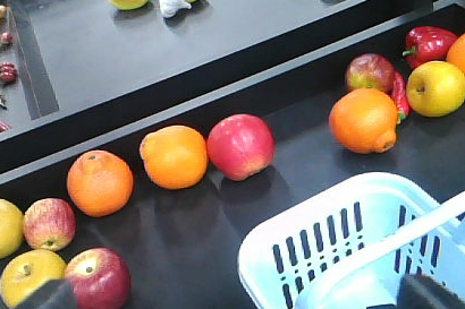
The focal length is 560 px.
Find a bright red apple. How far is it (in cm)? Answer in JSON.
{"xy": [241, 142], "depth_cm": 75.8}
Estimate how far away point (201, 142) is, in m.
0.796
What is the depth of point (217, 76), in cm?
95.4
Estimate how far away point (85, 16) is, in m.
1.285
